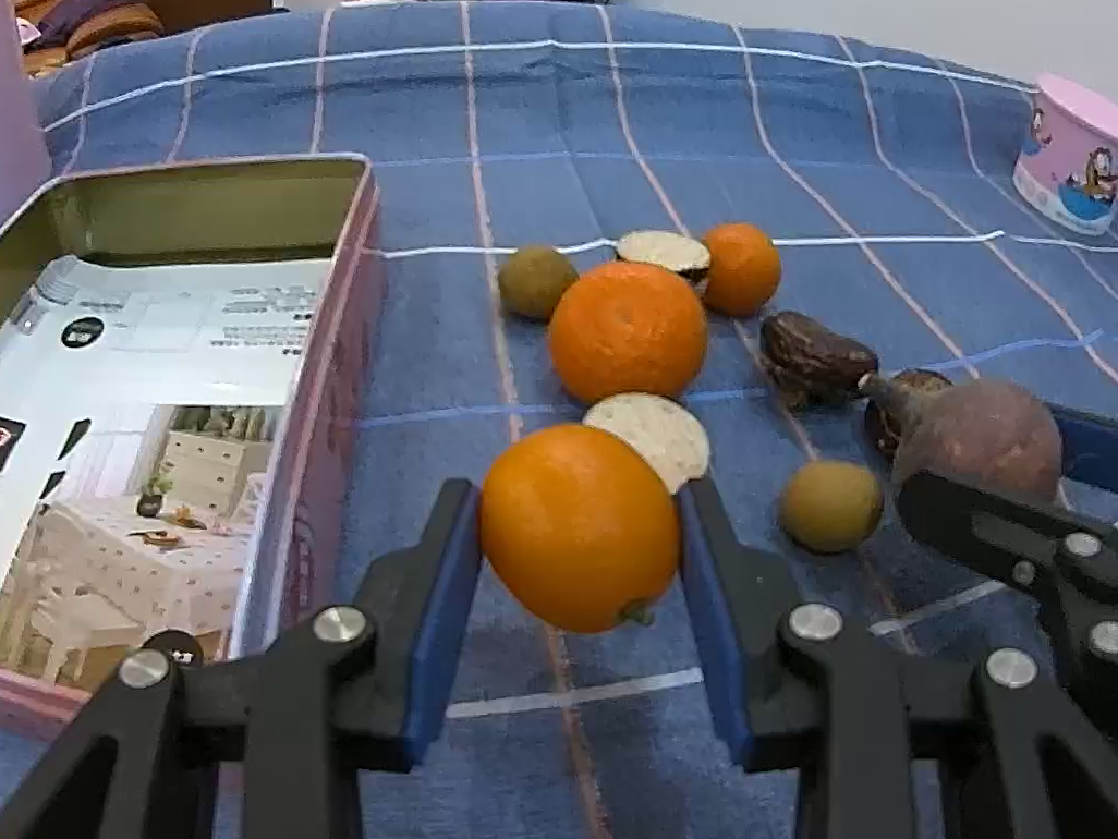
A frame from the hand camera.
If the photo were cut along a vertical line running between the small yellow-green fruit at [828, 506] and the larger orange at [581, 530], which piece would hold the small yellow-green fruit at [828, 506], the right or left one?
Answer:
right
Suppose the small yellow-green fruit at [828, 506] is dragged straight away from the larger orange at [581, 530]. Which way does it move in the camera's view, right or left?
Answer:
right
If the camera moved only as far as the small yellow-green fruit at [828, 506] is away, would it still fall short of the larger orange at [581, 530]?
Answer:
no
